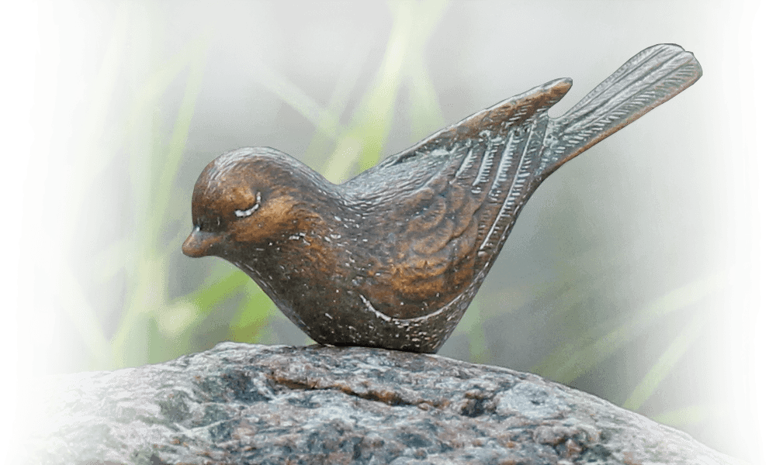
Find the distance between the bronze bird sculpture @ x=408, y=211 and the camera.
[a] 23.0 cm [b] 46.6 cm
[a] 23.0 cm
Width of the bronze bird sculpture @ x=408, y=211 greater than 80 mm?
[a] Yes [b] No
[b] No
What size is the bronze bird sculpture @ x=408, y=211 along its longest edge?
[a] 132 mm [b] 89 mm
[a] 132 mm
